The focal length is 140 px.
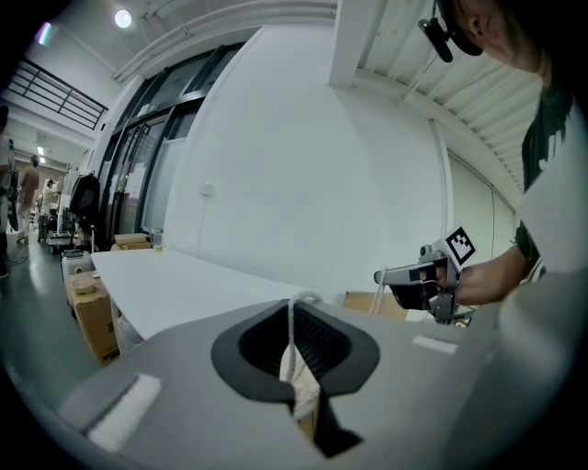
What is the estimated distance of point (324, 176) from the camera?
883mm

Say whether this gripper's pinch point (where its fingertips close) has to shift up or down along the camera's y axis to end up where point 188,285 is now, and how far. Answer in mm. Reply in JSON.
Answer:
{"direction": "down", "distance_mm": 172}

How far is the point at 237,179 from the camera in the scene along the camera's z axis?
91.8 cm

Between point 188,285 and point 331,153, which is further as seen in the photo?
point 331,153

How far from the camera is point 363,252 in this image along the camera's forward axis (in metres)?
0.863

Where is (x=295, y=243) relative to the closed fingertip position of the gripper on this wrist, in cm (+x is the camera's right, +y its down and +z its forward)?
(2.1, 2.4, 77.1)

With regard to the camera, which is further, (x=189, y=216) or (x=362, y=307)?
(x=189, y=216)

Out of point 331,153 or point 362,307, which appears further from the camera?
point 331,153

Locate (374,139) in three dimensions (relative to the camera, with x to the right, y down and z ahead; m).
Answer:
(0.651, -0.718, 0.866)

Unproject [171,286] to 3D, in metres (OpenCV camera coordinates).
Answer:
(-0.469, 0.217, 0.422)

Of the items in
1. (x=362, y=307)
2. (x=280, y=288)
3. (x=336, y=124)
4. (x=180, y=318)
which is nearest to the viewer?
(x=180, y=318)

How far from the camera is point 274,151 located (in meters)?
0.904

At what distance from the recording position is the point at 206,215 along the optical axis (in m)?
0.926

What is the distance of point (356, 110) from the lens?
87.1 centimetres

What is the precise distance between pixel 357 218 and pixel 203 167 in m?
1.219

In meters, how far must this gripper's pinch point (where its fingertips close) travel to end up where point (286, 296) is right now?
0.518

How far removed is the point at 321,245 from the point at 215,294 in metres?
0.649

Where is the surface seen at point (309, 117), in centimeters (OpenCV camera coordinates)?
(14.3, -89.6, 89.2)

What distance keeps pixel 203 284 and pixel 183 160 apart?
1.079 m

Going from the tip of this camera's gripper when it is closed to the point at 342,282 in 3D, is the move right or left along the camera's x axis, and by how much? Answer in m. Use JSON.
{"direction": "right", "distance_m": 0.333}

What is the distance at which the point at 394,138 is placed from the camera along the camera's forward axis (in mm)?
858

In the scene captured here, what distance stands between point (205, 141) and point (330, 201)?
1.132 m

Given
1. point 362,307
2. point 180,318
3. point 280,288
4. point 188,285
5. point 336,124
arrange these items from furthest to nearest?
point 336,124, point 362,307, point 280,288, point 188,285, point 180,318

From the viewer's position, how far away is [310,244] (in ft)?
2.874

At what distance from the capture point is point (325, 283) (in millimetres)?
863

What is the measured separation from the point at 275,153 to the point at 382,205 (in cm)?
84.4

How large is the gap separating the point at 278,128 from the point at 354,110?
0.661 metres
